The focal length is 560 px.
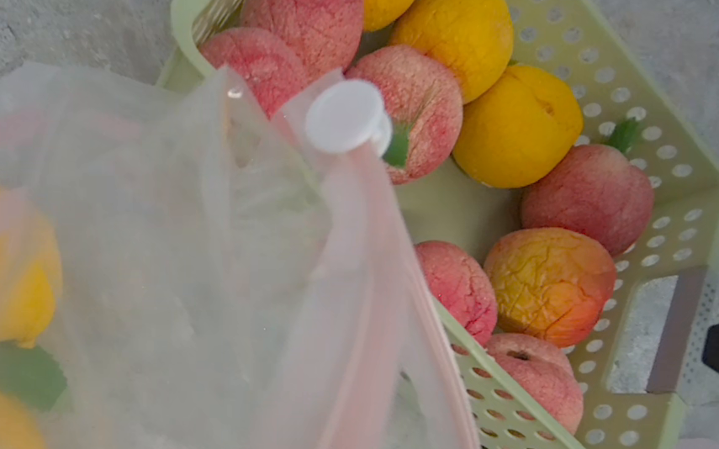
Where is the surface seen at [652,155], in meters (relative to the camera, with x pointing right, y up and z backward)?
(0.162, 0.033, -0.413)

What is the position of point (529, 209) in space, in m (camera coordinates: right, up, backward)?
(0.097, 0.005, -0.403)

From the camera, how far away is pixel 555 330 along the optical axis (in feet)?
1.145

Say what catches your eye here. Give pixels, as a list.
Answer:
- pink-zip bag (132,289)

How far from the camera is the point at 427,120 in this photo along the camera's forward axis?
1.012 feet

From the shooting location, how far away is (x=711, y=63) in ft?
2.145

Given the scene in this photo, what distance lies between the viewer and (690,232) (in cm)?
40.0

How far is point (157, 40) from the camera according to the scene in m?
0.292

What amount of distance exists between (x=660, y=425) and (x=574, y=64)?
0.635 ft

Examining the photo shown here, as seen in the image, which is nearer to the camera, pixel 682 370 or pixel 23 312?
pixel 23 312

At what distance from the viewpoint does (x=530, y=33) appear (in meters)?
0.390

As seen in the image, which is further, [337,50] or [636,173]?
[636,173]

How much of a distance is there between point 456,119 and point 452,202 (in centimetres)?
8.1

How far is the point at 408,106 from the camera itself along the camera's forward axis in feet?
0.992

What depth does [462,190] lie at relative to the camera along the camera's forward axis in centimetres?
40.0

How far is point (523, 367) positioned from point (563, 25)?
18.6 centimetres

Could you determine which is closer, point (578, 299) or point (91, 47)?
point (91, 47)

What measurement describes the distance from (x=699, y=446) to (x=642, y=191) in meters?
0.206
